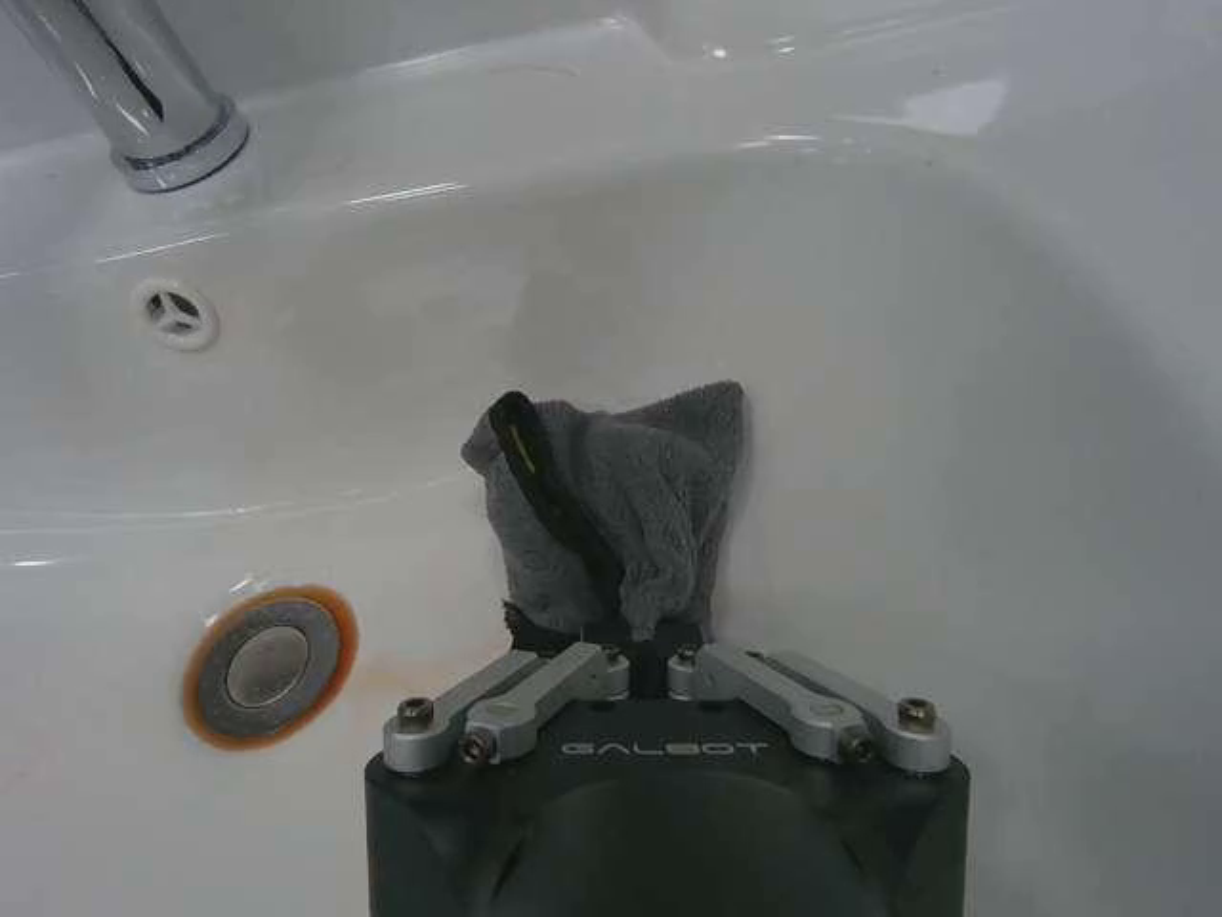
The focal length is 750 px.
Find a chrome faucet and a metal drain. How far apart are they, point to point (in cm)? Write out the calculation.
Chrome faucet: pixel (128, 88), depth ≈ 24.6 cm
Metal drain: pixel (264, 667), depth ≈ 28.0 cm
Gap in the image plane ≈ 20.5 cm
Depth gap = 28.0 - 24.6 = 3.4 cm
Straight-line distance = sqrt(gap in the image plane^2 + depth gap^2) = sqrt(20.5^2 + 3.4^2) = 20.8 cm
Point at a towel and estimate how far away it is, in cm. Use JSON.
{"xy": [615, 509], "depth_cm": 21.3}
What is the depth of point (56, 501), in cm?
30.1
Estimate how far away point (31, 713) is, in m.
0.282
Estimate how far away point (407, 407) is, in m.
0.274
